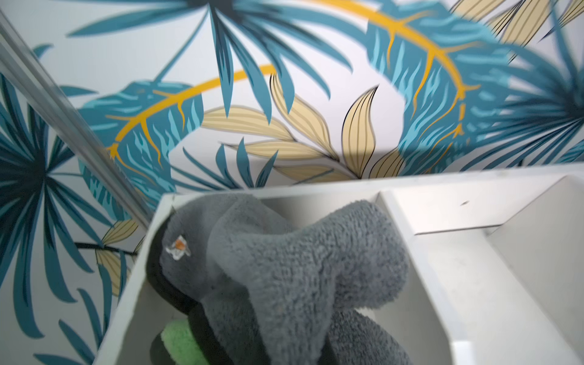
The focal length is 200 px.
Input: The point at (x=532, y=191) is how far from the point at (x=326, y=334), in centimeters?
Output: 28.9 cm
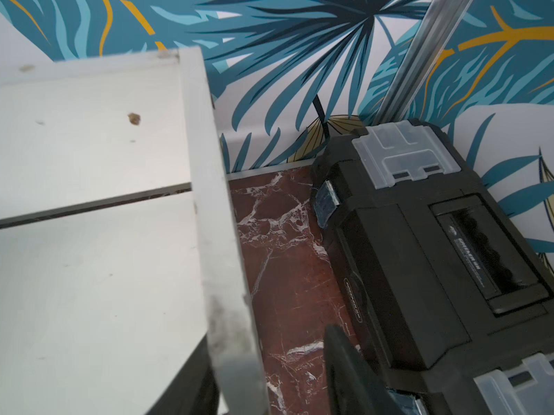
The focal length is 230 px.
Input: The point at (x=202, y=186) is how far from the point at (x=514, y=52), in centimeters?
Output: 42.0 cm
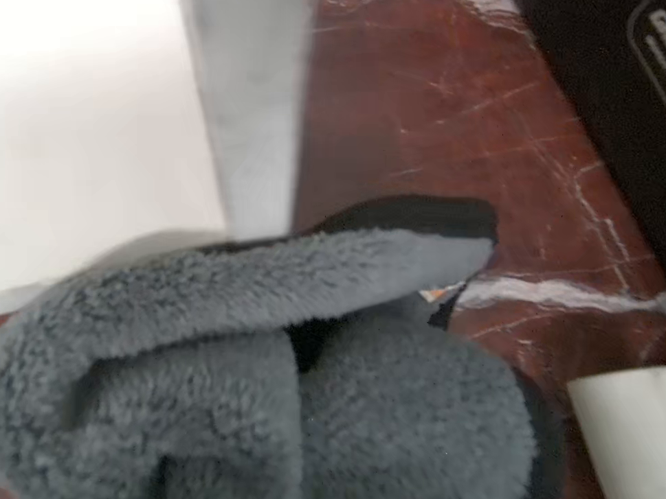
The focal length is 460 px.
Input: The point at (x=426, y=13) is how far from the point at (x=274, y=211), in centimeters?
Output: 22.9 cm
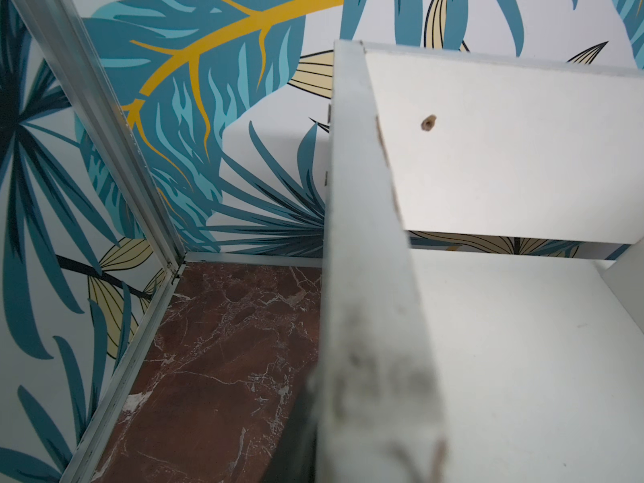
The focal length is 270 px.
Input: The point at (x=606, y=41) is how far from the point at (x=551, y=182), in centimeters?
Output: 31.1 cm
